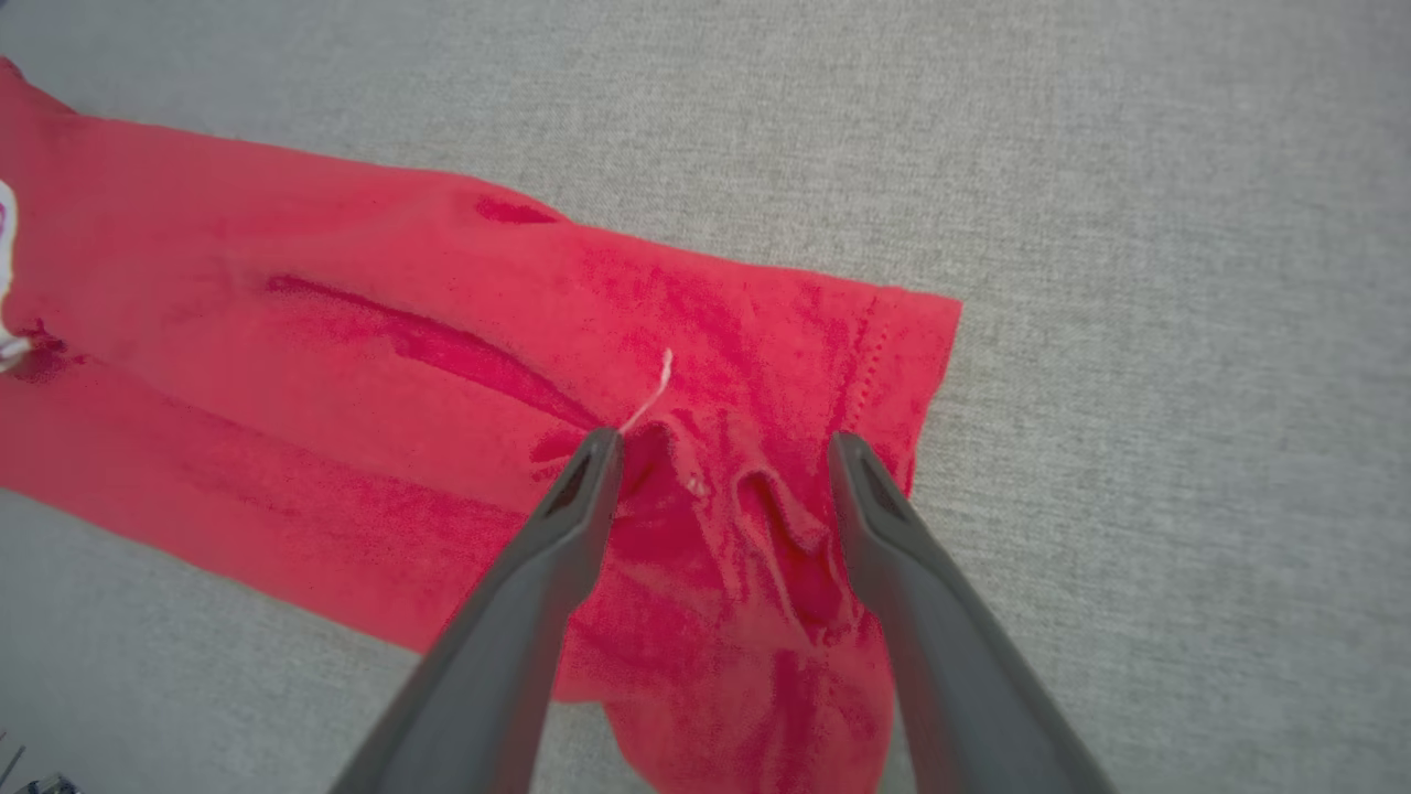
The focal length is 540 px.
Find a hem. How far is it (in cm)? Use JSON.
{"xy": [882, 365], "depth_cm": 11.7}
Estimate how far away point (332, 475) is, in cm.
15.3
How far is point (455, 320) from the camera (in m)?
0.142
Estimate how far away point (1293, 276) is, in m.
0.116
